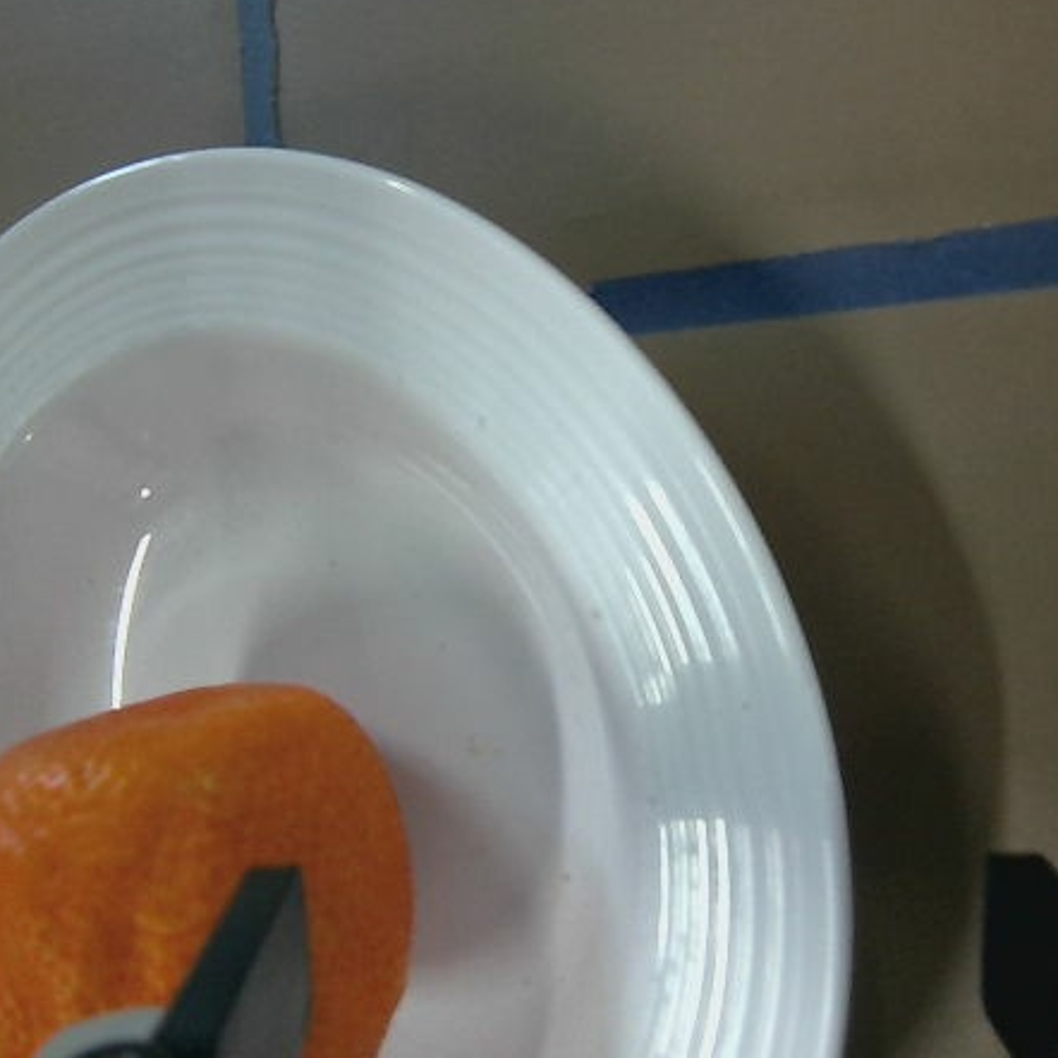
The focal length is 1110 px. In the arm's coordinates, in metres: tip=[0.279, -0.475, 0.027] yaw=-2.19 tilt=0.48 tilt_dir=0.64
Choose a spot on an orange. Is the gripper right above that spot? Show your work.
Orange: pixel (106, 836)
Where the gripper would land: (651, 873)
Error right in the picture: about -0.068 m
Error up in the picture: about 0.008 m
Picture right, in the arm's axes = (cos(yaw), sin(yaw)) = (cos(-2.19), sin(-2.19)) = (-0.580, -0.814)
Picture up, in the arm's axes = (-sin(yaw), cos(yaw)) = (0.814, -0.580)
Move = error right * picture right + error up * picture up = -0.068 * (-0.580, -0.814) + 0.008 * (0.814, -0.580) = (0.046, 0.051) m
New position = tip + move = (0.279, -0.475) + (0.046, 0.051) = (0.325, -0.424) m
Length of the move = sqrt(0.046^2 + 0.051^2) = 0.069 m
Lined up (within 0.02 m)? 0.069 >= 0.02, so no
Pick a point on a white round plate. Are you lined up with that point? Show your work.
White round plate: pixel (250, 417)
Where the gripper would land: (651, 873)
Error right in the picture: about -0.079 m
Error up in the picture: about 0.073 m
Picture right, in the arm's axes = (cos(yaw), sin(yaw)) = (cos(-2.19), sin(-2.19)) = (-0.580, -0.814)
Picture up, in the arm's axes = (-sin(yaw), cos(yaw)) = (0.814, -0.580)
Move = error right * picture right + error up * picture up = -0.079 * (-0.580, -0.814) + 0.073 * (0.814, -0.580) = (0.105, 0.022) m
New position = tip + move = (0.279, -0.475) + (0.105, 0.022) = (0.384, -0.453) m
Length of the move = sqrt(0.105^2 + 0.022^2) = 0.107 m
Lined up (within 0.02 m)? 0.107 >= 0.02, so no
